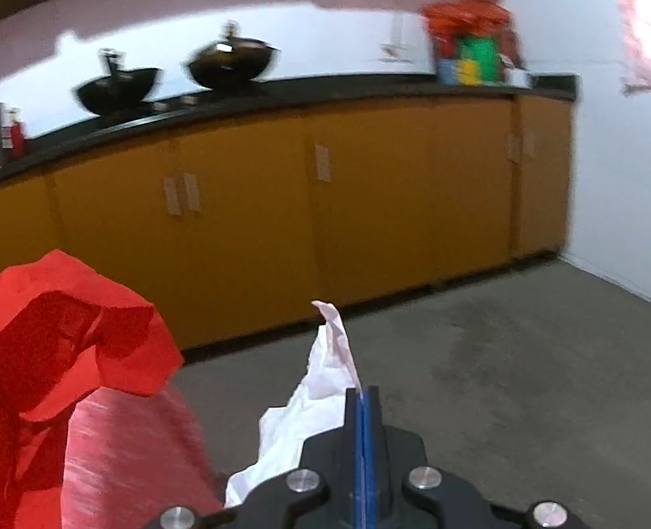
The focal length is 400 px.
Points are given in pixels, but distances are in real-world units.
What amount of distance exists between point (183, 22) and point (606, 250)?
201.8 centimetres

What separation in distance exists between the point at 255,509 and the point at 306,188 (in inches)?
45.32

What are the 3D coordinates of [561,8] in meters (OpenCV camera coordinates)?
(0.991, -1.167, 1.276)

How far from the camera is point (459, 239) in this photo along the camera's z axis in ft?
4.654

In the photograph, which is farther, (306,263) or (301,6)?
(301,6)

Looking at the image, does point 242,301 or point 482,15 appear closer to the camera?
point 242,301

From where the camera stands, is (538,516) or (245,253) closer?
(538,516)

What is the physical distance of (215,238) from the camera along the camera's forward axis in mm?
1140

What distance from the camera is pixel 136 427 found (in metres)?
0.385

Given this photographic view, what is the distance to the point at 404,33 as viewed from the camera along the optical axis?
5.465ft

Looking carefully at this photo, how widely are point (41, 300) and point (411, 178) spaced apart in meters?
1.219

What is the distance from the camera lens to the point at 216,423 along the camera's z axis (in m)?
0.987

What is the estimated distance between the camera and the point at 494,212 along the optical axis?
1427 mm

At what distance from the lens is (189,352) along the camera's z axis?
133.9 cm

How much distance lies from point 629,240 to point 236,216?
4.871 ft

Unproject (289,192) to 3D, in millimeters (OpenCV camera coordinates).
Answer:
(-106, -212, 1171)

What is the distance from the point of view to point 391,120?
1.194 m
